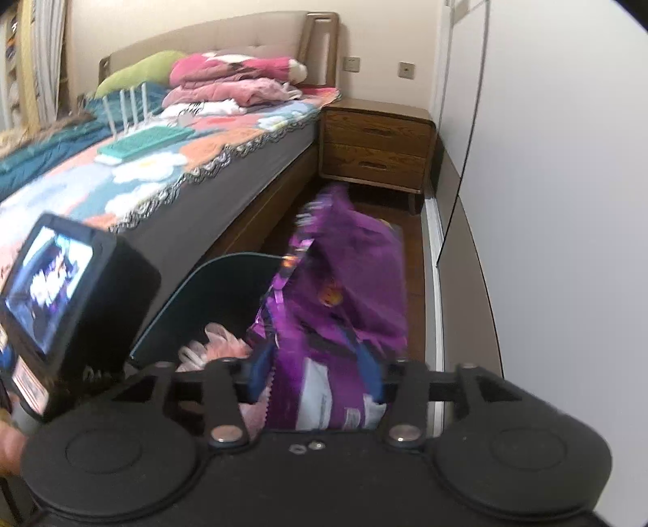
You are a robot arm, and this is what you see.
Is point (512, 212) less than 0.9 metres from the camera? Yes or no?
Yes
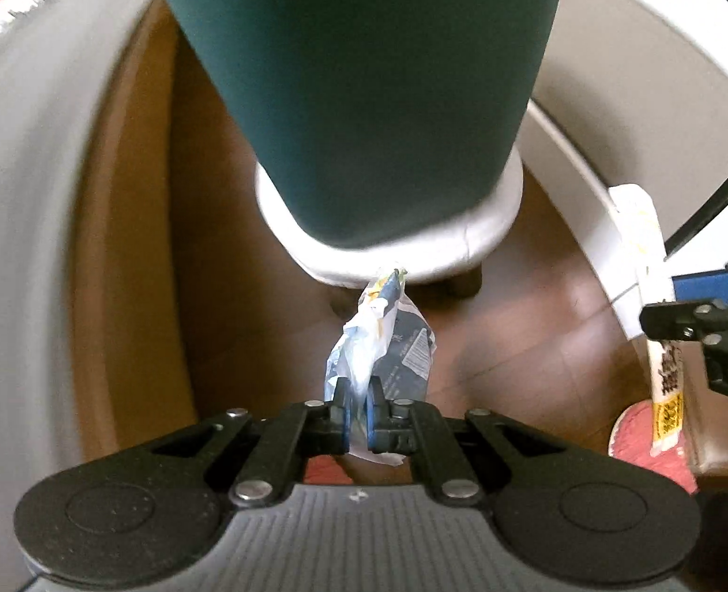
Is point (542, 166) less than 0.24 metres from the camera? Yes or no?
No
